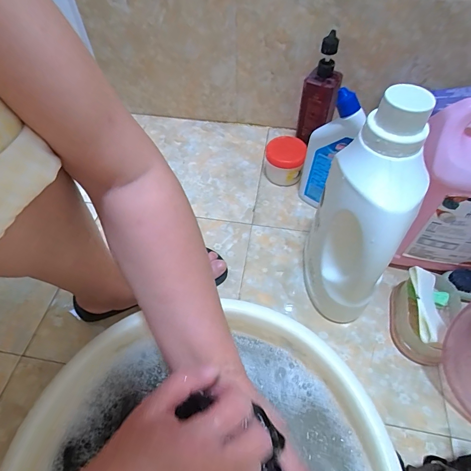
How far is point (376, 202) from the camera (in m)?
0.378
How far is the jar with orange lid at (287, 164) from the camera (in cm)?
67.0
